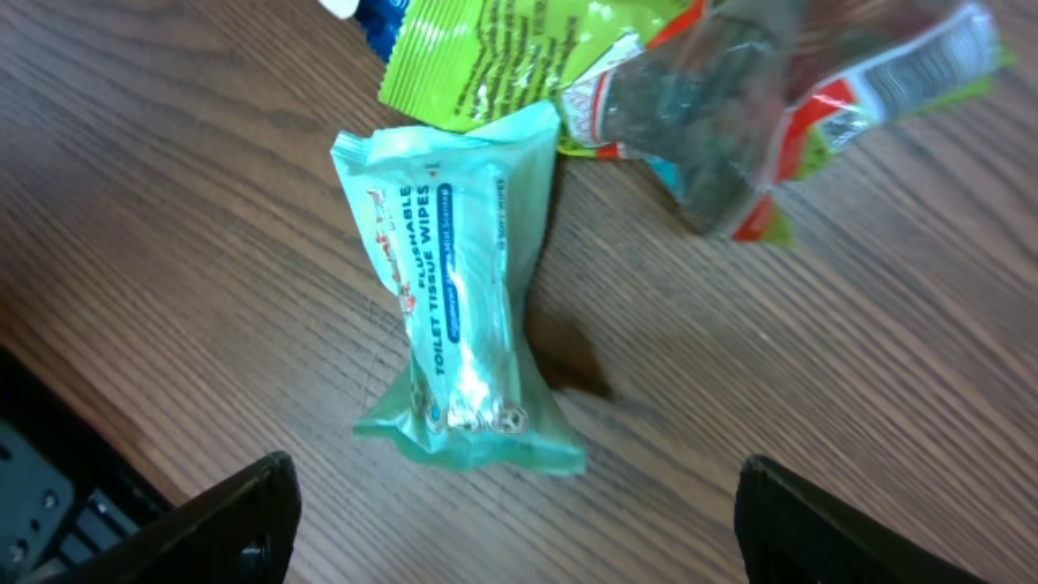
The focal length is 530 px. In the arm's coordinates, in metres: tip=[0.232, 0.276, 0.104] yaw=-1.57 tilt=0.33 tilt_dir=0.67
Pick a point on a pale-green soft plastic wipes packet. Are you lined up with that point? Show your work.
Pale-green soft plastic wipes packet: pixel (448, 192)
Going straight down, the gripper lands at: (575, 331)
Offset right in the image ≈ -0.035 m
Offset up in the image ≈ 0.052 m
Image right, in the arm's axes = (cos(yaw), sin(yaw)) = (cos(-1.57), sin(-1.57)) = (0.001, -1.000)
Image up, in the arm's axes = (-sin(yaw), cos(yaw)) = (1.000, 0.001)
Move = offset right * image right + offset up * image up = -0.035 * (0.001, -1.000) + 0.052 * (1.000, 0.001) = (0.052, 0.035) m
Goal = tip + move = (0.232, 0.276) + (0.052, 0.035) = (0.284, 0.311) m
Length of the move = sqrt(0.052^2 + 0.035^2) = 0.063 m
Lined up (within 0.02 m)? 0.063 >= 0.02, so no
